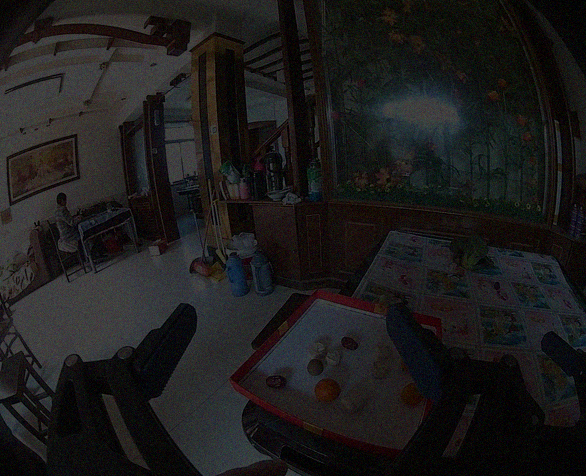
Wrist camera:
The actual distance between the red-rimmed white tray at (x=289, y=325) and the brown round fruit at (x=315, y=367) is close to 104 mm.
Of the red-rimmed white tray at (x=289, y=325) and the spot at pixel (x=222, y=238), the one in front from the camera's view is the red-rimmed white tray at (x=289, y=325).
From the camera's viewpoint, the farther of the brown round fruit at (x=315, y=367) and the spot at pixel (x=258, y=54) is the spot at pixel (x=258, y=54).
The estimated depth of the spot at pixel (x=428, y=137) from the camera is 1120 mm.
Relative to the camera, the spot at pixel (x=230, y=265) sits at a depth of 1666 mm.
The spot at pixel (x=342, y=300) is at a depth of 412 mm.
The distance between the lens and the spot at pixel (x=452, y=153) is 1068 mm.
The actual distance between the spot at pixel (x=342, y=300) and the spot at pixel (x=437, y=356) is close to 361 mm.
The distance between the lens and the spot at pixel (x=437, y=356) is 61 mm.
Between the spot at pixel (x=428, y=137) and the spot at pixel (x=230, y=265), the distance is 1661 mm.
